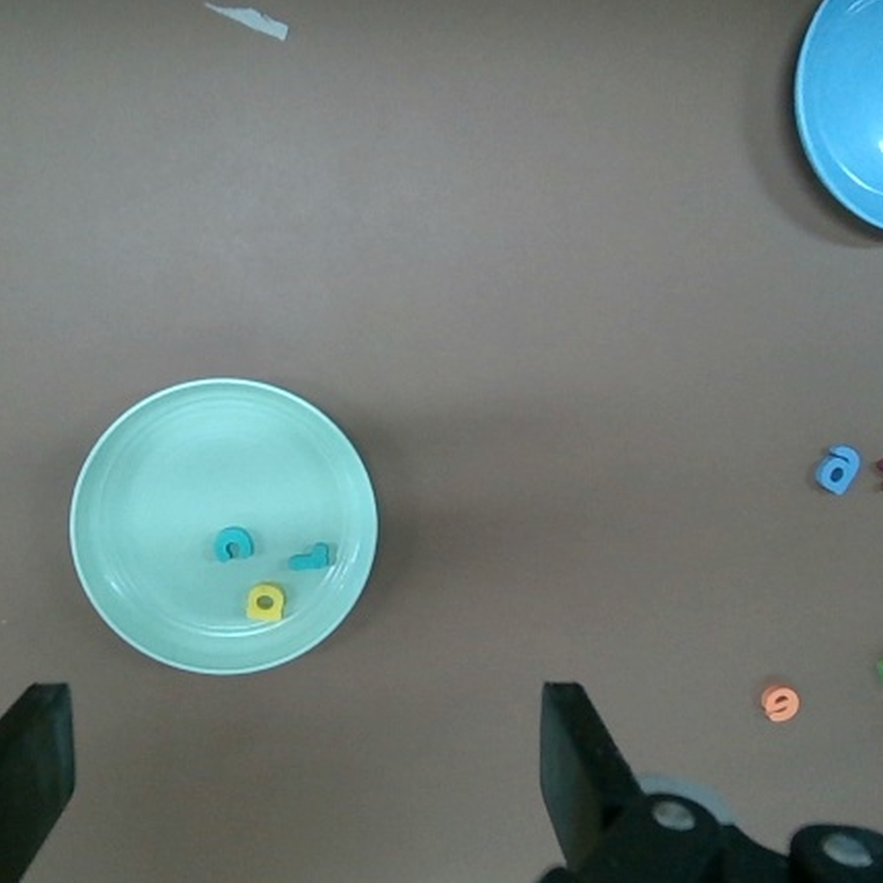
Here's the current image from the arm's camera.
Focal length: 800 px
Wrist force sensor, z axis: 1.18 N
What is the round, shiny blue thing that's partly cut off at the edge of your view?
A blue dish or bowl

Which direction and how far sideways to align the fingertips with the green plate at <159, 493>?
Looks like 12.5 cm to the left.

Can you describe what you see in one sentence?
A mint-green plate holding three small colourful letter-shaped pieces sits on a plain brownish-grey surface, with a blue dish partly visible at the top right, more small pieces at the right, and my dark gripper fingers at the bottom.

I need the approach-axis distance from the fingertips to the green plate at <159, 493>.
Around 36.7 cm to go.

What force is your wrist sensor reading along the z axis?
1.18 N

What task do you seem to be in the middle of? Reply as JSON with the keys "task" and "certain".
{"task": "possibly sorting or moving small letter-shaped pieces onto a plate", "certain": false}

